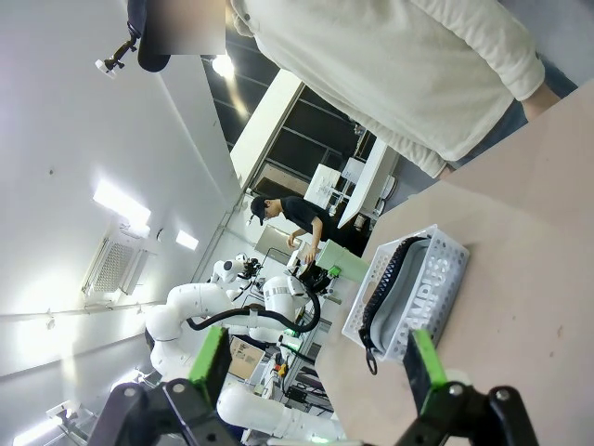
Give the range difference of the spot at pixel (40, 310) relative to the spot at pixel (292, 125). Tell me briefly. Close to -263 cm.
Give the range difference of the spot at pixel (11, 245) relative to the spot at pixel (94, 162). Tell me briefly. Close to -61 cm.
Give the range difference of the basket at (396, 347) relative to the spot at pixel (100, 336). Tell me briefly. Close to -319 cm.
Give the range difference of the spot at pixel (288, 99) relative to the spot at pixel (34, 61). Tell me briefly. Close to 351 cm.
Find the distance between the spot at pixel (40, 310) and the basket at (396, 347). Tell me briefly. Approximately 330 cm.
